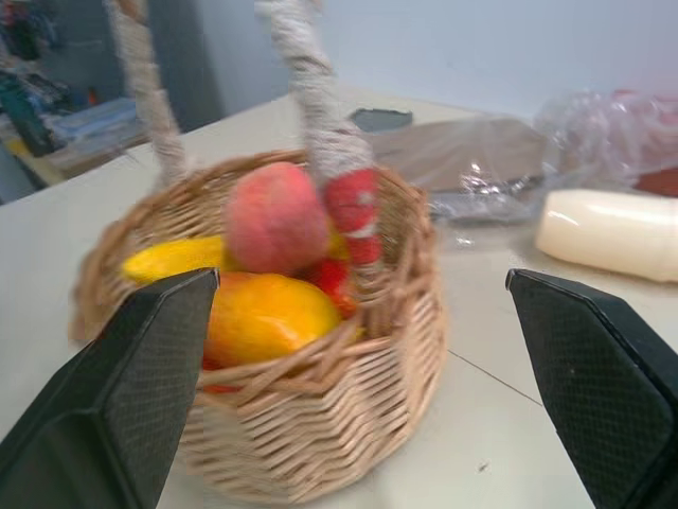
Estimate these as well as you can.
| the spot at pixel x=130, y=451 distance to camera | 6.0 cm. |
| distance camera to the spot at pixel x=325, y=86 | 13.4 cm. |
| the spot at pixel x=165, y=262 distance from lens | 24.1 cm. |
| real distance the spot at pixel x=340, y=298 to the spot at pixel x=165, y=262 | 10.3 cm. |
